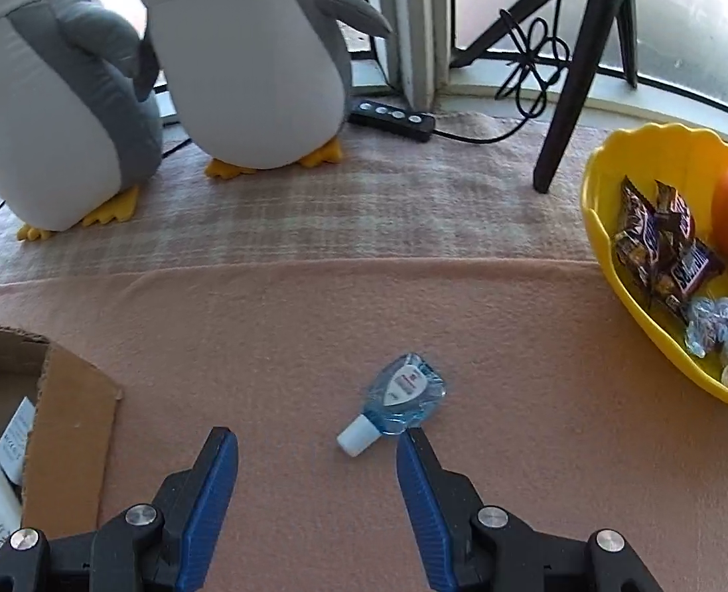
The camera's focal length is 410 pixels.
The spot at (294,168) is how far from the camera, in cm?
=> 28.7 cm.
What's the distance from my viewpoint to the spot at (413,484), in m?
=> 0.090 m.
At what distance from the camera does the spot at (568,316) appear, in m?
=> 0.209 m.
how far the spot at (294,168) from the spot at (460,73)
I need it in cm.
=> 16.8 cm.
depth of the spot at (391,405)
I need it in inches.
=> 7.0 in.
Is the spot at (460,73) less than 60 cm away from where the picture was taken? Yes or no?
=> Yes.
